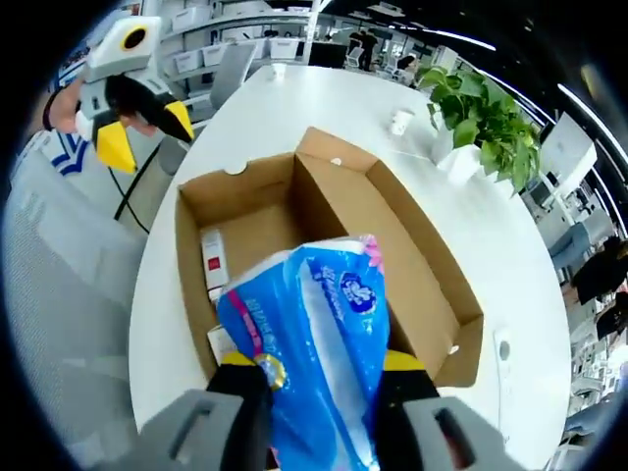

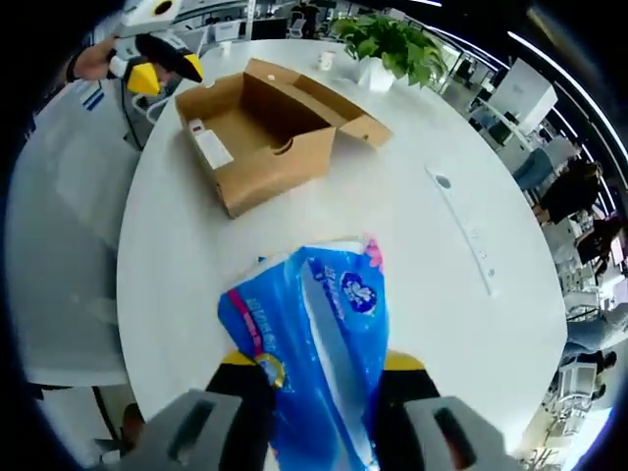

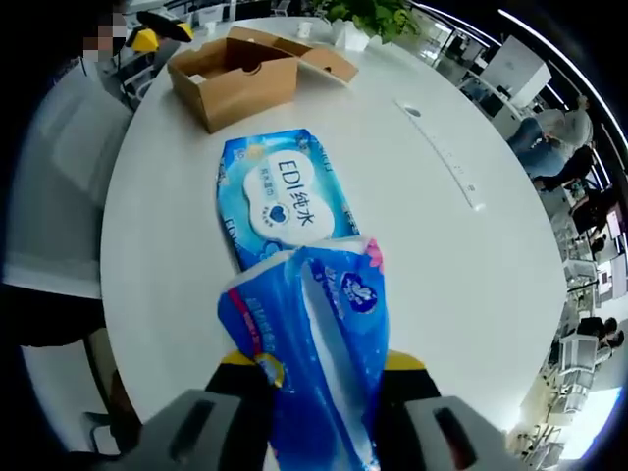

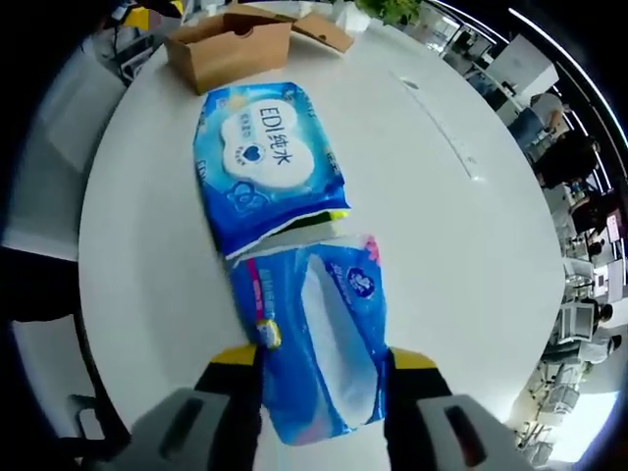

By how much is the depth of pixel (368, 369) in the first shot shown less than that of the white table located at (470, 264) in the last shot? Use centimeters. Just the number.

14.2

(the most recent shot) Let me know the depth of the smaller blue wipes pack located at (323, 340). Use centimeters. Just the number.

10.2

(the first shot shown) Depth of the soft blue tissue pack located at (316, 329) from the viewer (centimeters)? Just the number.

7.7

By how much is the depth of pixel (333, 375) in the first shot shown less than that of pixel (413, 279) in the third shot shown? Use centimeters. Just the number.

15.0

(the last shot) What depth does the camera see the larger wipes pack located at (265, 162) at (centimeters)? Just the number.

14.4

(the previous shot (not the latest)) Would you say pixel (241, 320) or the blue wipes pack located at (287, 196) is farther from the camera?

blue wipes pack located at (287, 196)

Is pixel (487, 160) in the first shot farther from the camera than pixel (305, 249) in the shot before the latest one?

yes

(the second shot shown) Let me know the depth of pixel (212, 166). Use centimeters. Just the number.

18.6

